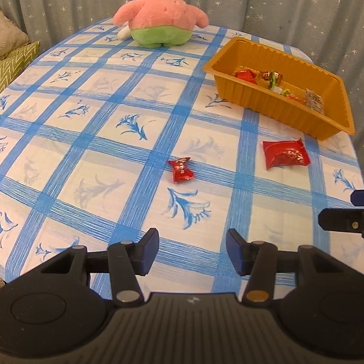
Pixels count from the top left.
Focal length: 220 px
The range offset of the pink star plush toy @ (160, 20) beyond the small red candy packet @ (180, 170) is 14.1 cm.
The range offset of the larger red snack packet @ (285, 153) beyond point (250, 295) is 22.1 cm.
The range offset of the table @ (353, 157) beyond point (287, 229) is 8.1 cm.
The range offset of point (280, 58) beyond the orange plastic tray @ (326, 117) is 12.4 cm.
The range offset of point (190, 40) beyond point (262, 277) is 47.6 cm.
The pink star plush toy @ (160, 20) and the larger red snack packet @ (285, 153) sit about 40.8 cm from each other.
